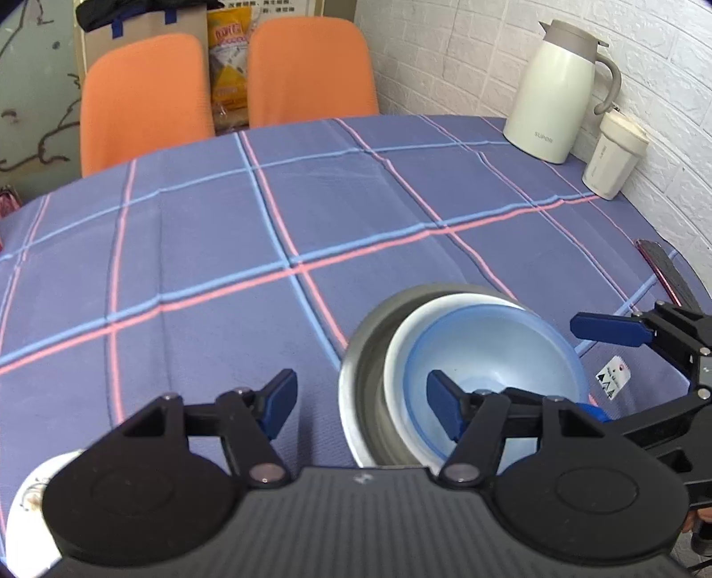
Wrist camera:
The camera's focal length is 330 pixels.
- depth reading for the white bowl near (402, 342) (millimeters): 161
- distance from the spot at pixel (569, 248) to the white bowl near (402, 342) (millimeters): 272
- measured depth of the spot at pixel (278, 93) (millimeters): 712
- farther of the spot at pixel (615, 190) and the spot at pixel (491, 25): spot at pixel (491, 25)
